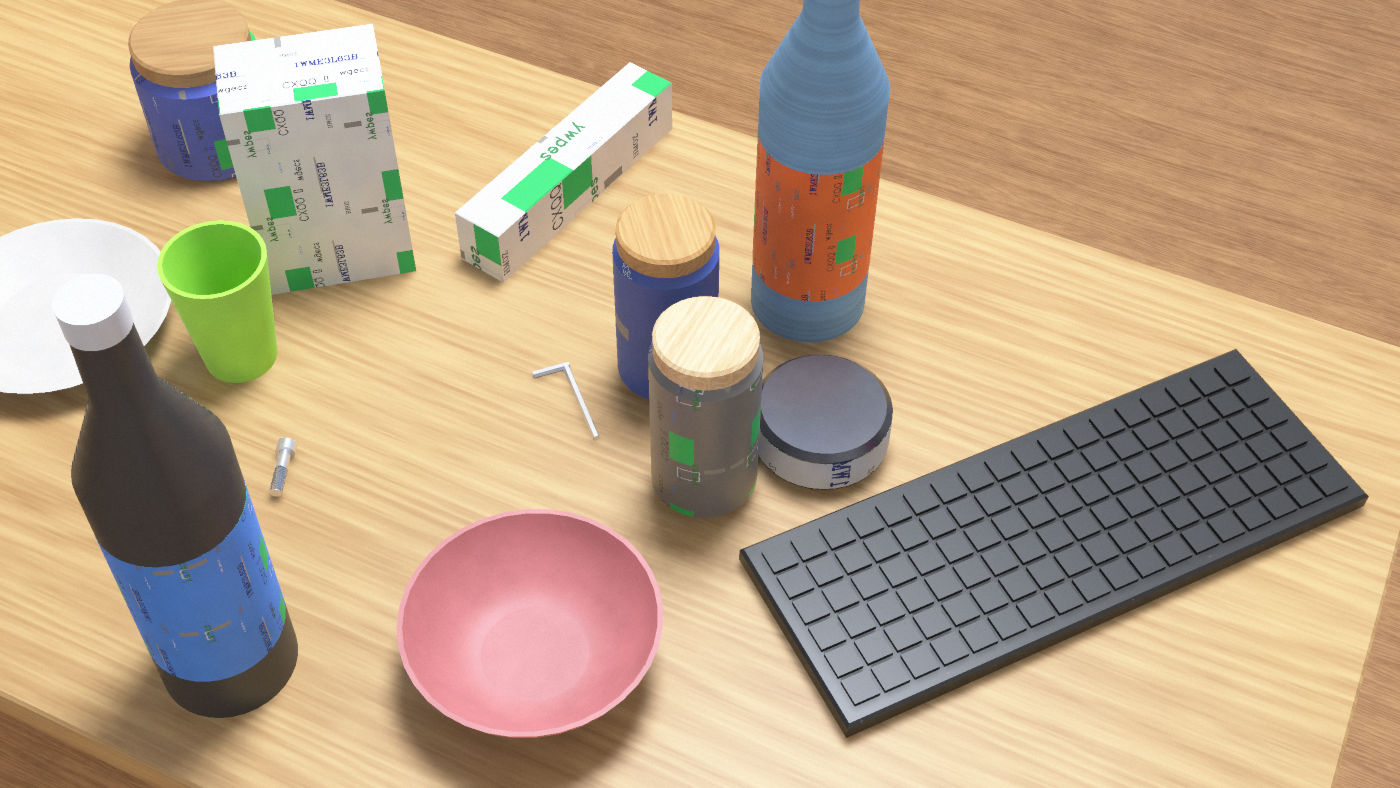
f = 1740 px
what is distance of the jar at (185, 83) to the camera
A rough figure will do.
45 in
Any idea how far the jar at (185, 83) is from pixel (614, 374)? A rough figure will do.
14 in
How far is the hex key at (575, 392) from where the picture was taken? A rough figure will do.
43 in
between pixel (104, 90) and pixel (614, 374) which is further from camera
pixel (104, 90)
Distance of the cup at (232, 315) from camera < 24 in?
no
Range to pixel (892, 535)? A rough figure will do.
40 in
